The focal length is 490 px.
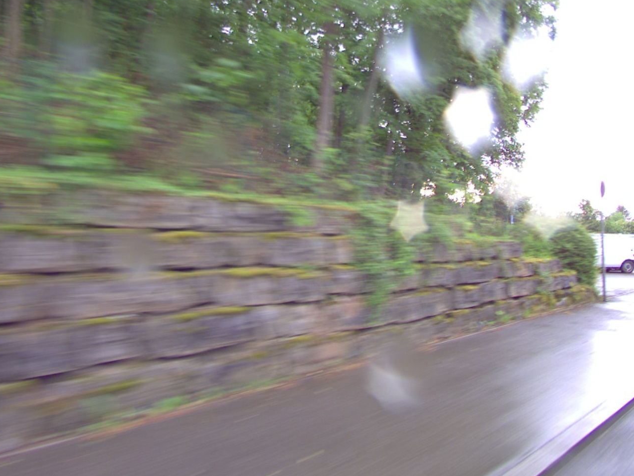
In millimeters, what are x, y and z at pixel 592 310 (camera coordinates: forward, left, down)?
(10351, -5454, 1383)

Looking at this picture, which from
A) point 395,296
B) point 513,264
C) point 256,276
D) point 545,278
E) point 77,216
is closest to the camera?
point 77,216

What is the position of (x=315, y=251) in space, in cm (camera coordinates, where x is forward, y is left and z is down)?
(577, 3, 15)

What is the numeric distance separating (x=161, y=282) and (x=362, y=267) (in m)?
2.83

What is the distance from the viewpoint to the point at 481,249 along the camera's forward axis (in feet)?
29.1

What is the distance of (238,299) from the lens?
15.8ft

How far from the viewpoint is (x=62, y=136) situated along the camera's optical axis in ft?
15.2

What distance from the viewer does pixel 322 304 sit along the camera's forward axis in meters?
5.76

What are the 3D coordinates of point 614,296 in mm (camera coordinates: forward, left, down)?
(12673, -7180, 1370)

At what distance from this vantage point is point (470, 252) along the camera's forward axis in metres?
8.54

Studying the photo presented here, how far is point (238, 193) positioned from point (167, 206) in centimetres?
86

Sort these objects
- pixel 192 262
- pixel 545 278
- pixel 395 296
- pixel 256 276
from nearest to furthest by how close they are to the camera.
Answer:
pixel 192 262 → pixel 256 276 → pixel 395 296 → pixel 545 278

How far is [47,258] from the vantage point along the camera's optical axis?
11.8ft

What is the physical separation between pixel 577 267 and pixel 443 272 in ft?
19.9

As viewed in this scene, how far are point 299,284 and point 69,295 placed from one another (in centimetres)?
242

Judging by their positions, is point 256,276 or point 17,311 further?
point 256,276

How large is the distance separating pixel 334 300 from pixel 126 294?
2.60 metres

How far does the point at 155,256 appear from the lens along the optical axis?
14.1ft

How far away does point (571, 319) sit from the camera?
9052 millimetres

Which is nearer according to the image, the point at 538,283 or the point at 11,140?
the point at 11,140

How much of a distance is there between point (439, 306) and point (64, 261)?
538 centimetres

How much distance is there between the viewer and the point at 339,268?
19.4 ft

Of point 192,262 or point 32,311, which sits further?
point 192,262
